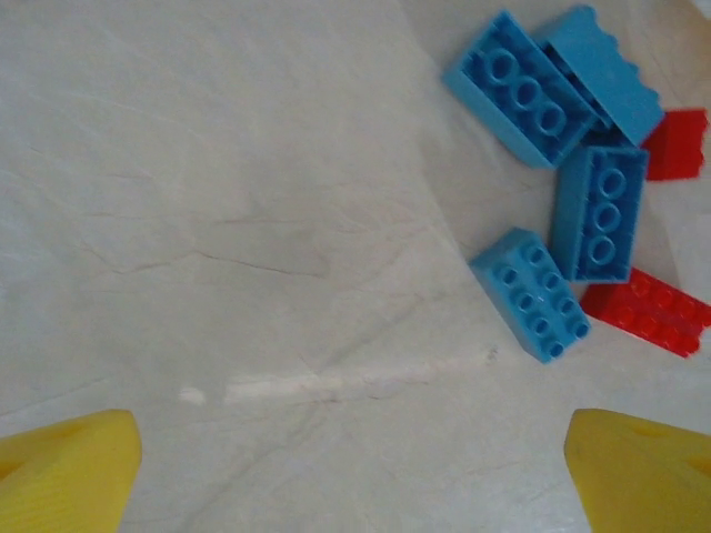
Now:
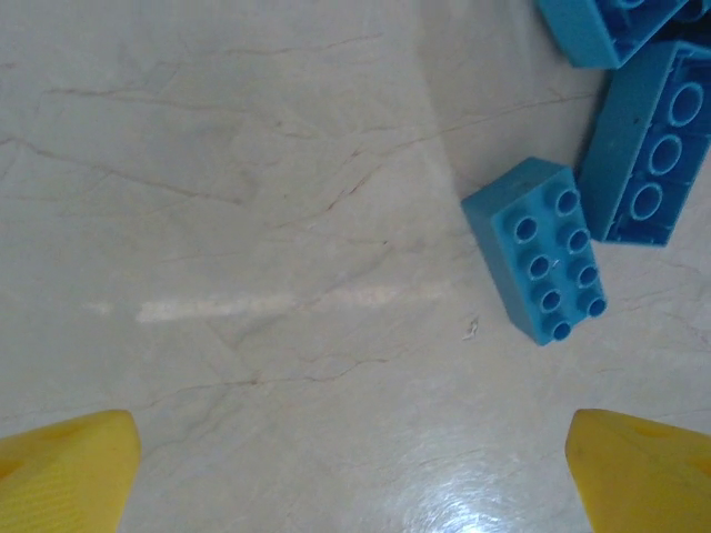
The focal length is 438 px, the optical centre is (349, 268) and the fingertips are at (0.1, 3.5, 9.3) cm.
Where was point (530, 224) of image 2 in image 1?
[513, 273]
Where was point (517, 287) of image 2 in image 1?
[516, 318]
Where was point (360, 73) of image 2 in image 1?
[387, 190]
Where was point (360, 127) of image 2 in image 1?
[390, 222]
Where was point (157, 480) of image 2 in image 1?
[269, 478]
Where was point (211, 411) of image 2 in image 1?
[305, 423]
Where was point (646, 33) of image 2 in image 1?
[564, 146]
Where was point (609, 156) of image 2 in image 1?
[566, 221]
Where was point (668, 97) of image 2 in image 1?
[598, 180]
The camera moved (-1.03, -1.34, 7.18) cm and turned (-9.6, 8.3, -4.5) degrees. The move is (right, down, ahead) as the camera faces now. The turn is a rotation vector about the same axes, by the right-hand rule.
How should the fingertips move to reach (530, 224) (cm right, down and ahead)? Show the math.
Match in image 1: (513, 273)
Lens distortion: small
Corrected for the turn = (513, 273) rotated by (9.6, -8.3, 4.5) degrees = (447, 210)
Shift in x = 447 - 530 = -83 px
Pixels from centre = 447 - 349 = 98 px
Depth = (focal length * move right - pixels from centre * move ahead) / shift = (438 * (-1.03) - 98 * 7.18) / (-83) = (-451.14 - 703.64) / (-83) = -1154.78 / (-83) = 13.9 cm
Right of the camera = (x - centre x) * depth / focal length = (530 - 349) * 13.9 / 438 = 5.7 cm
Down from the camera = (y - centre y) * depth / focal length = (224 - 268) * 13.9 / 438 = -1.4 cm
Offset = (right, down, depth) - fingertips = (5.7, -1.4, 13.9) - (0.1, 3.5, 9.3) = (5.6, -4.9, 4.6) cm
Between the fingers? no
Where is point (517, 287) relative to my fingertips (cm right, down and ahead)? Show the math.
Match in image 1: (516, 318)
Lens distortion: small
Corrected for the turn = (516, 318) rotated by (9.6, -8.3, 4.5) degrees = (444, 254)
Shift in x = 444 - 517 = -73 px
Pixels from centre = 444 - 349 = 95 px
Depth = (focal length * move right - pixels from centre * move ahead) / shift = (438 * (-1.03) - 95 * 7.18) / (-73) = (-451.14 - 682.1) / (-73) = -1133.24 / (-73) = 15.5 cm
Right of the camera = (x - centre x) * depth / focal length = (517 - 349) * 15.5 / 438 = 5.9 cm
Down from the camera = (y - centre y) * depth / focal length = (287 - 268) * 15.5 / 438 = 0.7 cm
Offset = (right, down, depth) - fingertips = (5.9, 0.7, 15.5) - (0.1, 3.5, 9.3) = (5.8, -2.8, 6.2) cm
Between the fingers? no
